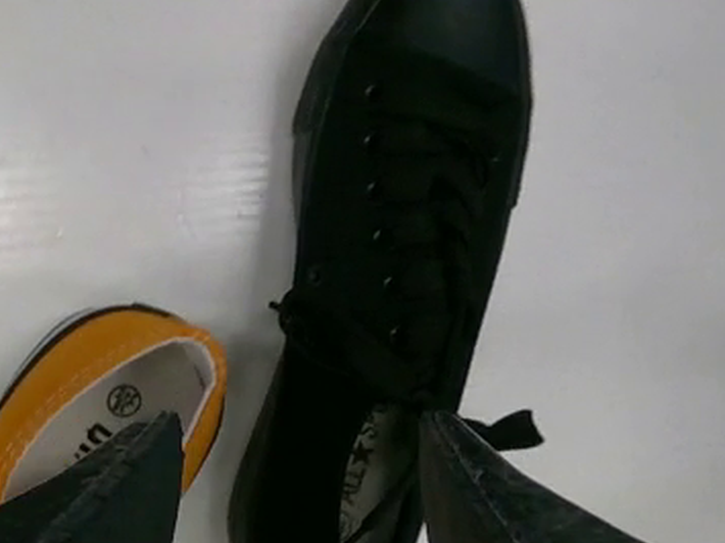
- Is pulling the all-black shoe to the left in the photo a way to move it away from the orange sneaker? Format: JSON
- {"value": "no"}
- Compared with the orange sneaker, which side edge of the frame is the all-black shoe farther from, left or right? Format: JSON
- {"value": "left"}
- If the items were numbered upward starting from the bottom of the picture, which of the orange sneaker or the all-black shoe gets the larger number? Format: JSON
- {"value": "the all-black shoe"}
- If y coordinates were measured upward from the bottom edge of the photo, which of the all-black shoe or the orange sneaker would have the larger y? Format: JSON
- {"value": "the all-black shoe"}
